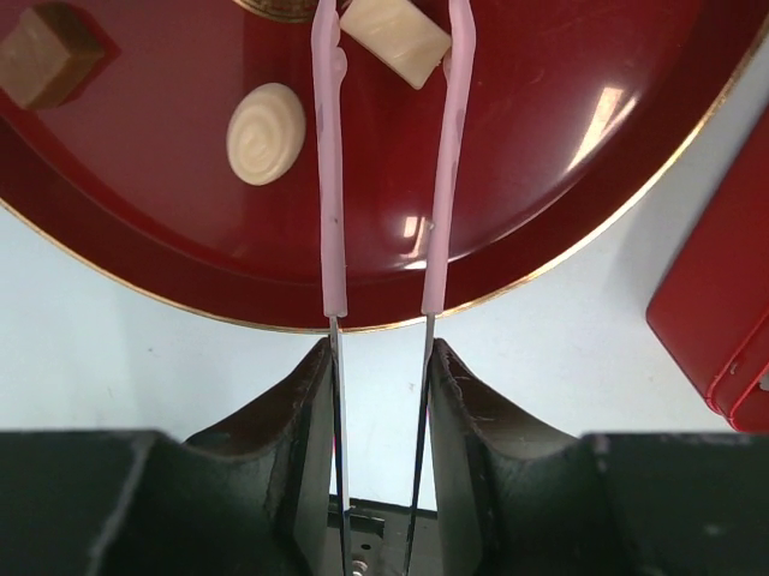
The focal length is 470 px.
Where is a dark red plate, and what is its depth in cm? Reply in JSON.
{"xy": [541, 180], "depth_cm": 18.5}
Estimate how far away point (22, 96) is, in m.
0.168
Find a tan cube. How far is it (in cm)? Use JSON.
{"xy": [47, 54], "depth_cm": 16.0}
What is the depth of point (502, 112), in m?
0.175
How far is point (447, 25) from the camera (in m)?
0.159
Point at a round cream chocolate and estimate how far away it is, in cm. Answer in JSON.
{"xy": [266, 133], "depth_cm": 17.0}
